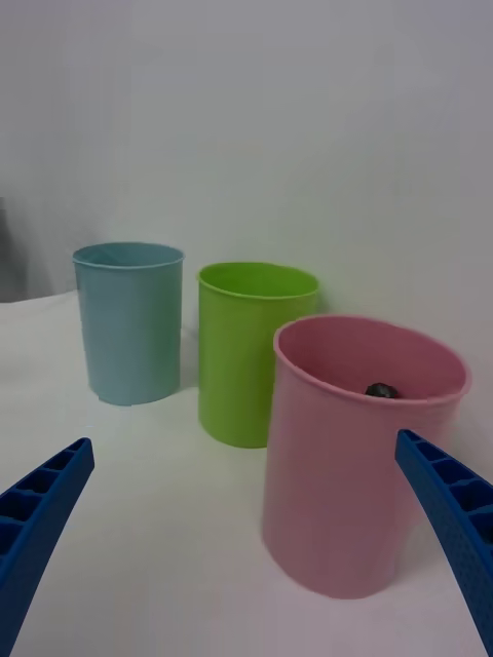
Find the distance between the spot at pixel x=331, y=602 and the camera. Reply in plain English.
Seen from the camera, the spot at pixel x=331, y=602 lies at a depth of 36.9 centimeters.
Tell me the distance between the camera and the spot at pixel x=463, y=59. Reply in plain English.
As far as I can tell, the spot at pixel x=463, y=59 is 39.5 centimeters from the camera.
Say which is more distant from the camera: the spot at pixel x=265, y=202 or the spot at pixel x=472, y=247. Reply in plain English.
Between the spot at pixel x=265, y=202 and the spot at pixel x=472, y=247, the more distant from the lens is the spot at pixel x=265, y=202.
